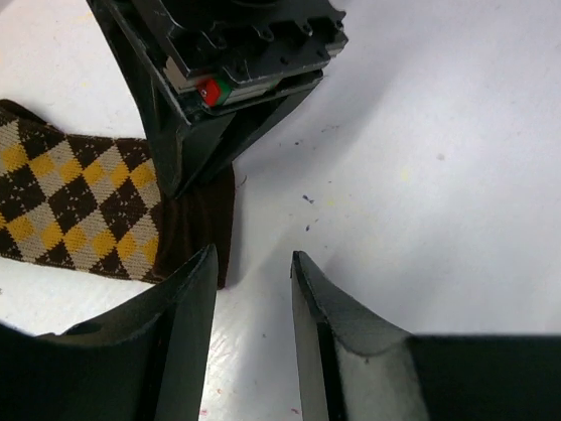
From the viewpoint of this photo, the spot at <517, 104> is 9 inches away.
The spot at <99, 285> sits 8 inches from the camera.
Relative to the camera, the spot at <34, 268> sits at a depth of 8 inches.
The spot at <34, 268> and the spot at <12, 1> sit about 8 inches from each other.
The distance separating the spot at <99, 285> and the spot at <551, 125> is roughly 10 inches.
The segment joining the spot at <422, 140> and the spot at <517, 104> has a length of 2 inches.
The front-to-back separation from the spot at <422, 140> back to the spot at <12, 1> is 2 inches.
The spot at <551, 125> has a depth from the camera of 9 inches.
